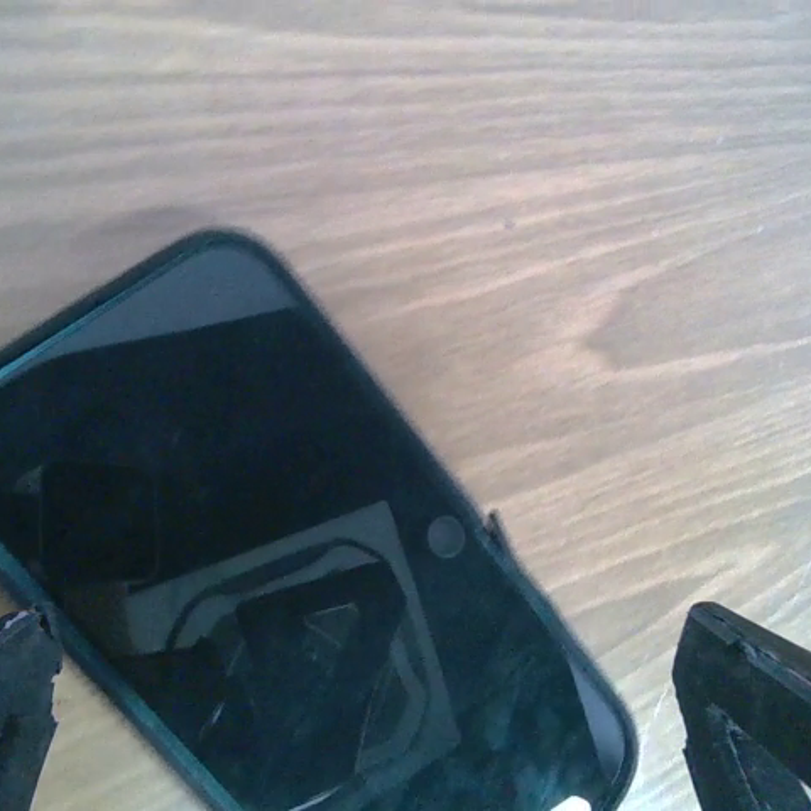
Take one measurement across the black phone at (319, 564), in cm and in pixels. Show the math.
Real size ≈ 7.4 cm
Opposite edges: (132, 718), (439, 466)
Size in the image = sqrt((439 - 132)^2 + (718 - 466)^2) = 397 px
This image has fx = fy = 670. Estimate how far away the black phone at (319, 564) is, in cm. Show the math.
Depth = focal length * real size / size in the image = 670 * 7.4 / 397 = 12.5 cm
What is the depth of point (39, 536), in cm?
10.8
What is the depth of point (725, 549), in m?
0.183
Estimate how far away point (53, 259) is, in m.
0.126
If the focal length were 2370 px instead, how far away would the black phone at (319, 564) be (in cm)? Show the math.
Depth = focal length * real size / size in the image = 2370 * 7.4 / 397 = 44.2 cm
